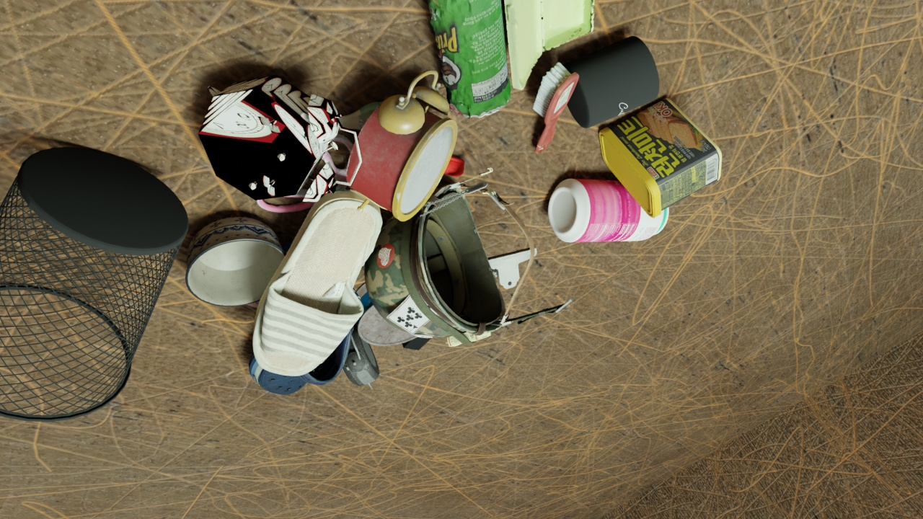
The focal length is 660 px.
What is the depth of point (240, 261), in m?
0.745
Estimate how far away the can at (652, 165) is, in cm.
86.4
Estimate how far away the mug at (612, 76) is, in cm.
78.4
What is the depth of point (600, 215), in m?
0.907
